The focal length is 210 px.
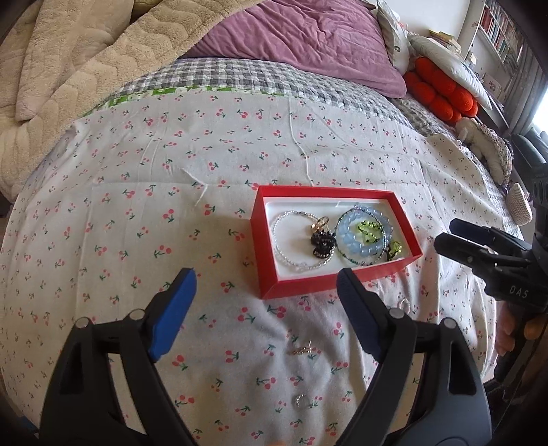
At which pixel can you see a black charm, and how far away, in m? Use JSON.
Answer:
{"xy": [322, 242], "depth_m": 0.180}

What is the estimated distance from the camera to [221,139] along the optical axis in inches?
11.03

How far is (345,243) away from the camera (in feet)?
0.651

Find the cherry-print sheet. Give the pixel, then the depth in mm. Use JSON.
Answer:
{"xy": [137, 206], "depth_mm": 208}

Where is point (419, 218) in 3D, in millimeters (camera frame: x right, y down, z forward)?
(265, 3, 294)

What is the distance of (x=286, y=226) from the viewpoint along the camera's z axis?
19.6 cm

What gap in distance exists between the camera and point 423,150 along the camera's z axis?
1.327ft

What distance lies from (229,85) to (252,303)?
350mm

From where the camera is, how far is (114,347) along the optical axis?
5.3cm

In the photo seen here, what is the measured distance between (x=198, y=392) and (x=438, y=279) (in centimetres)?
31.9

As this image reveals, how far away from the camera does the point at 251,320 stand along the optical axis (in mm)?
170

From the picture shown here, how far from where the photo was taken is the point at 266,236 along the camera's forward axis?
16.9 centimetres

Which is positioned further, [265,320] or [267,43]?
[267,43]

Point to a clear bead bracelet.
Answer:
(284, 254)

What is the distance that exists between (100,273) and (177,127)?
0.235 m

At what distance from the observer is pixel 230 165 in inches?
10.20

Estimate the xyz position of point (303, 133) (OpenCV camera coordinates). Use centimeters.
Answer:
(6.6, -14.3, 34.0)

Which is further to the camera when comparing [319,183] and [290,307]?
[319,183]

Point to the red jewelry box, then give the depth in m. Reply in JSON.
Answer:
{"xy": [271, 285], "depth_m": 0.156}

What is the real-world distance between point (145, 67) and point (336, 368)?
1.926 feet

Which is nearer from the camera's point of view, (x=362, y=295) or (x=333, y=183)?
(x=362, y=295)
